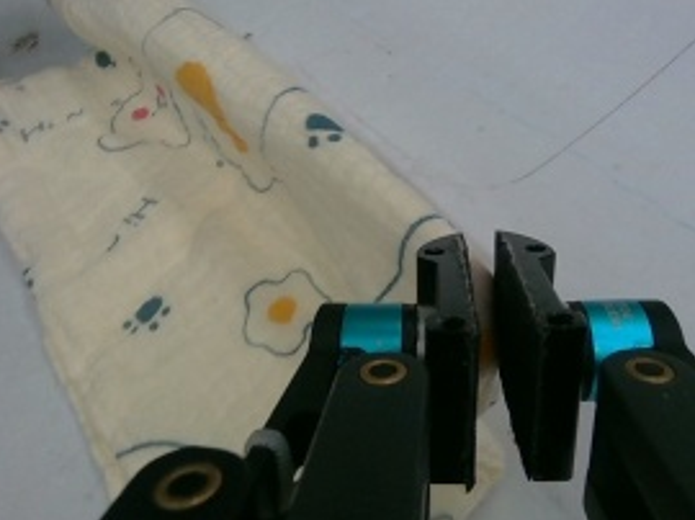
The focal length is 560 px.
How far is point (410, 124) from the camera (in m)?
0.208
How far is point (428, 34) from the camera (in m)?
0.236
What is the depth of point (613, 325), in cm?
8.0
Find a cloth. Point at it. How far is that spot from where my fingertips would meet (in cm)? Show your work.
Where the fingertips would meet: pixel (465, 294), depth ≈ 11.2 cm
Cloth: pixel (204, 214), depth ≈ 20.1 cm
Ahead = object depth − fingertip depth = 20.1 − 11.2 = 8.9 cm
Right of the fingertips ≈ -8.7 cm
Down from the fingertips ≈ -2.3 cm
Total distance = √(ahead² + right² + down²) = √(8.9² + (-8.7)² + (-2.3)²) = 12.7 cm
